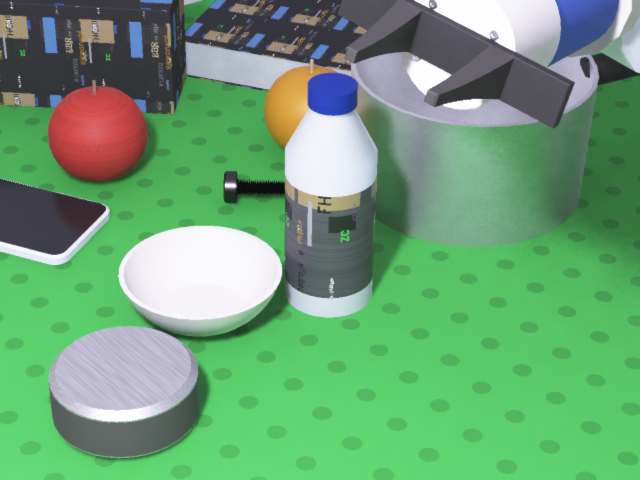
(1) Depth to the can at [124, 392], please. I need it in mm. Answer in JSON.
Solution: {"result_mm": 853}
(2) Check which of the bottle at [330, 203] and the bolt at [248, 187] is farther from the camera. Answer in JSON.
Solution: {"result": "bolt"}
(3) Which is at less depth: the bowl at [200, 279] or the point at [253, 459]? Answer in JSON.
Solution: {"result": "point at [253, 459]"}
(4) does the point at [605, 376] sit closer to the lens than the point at [323, 57] does
Answer in JSON.
Solution: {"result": true}
(5) which of the point at [524, 183] and the point at [142, 404] does the camera see from farther away
Answer in JSON.
Solution: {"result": "point at [524, 183]"}
(6) What's the depth of the point at [586, 73] in this frame? I need it in mm. Answer in JSON.
Solution: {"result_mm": 1072}
(7) I'm checking: the point at [534, 213] further than 2000 millimetres from the camera? Answer in JSON.
Solution: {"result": false}
(8) Measure the bolt at [248, 187] to the can at [124, 392], straight line. I need it in mm. Answer in JSON.
Solution: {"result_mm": 260}
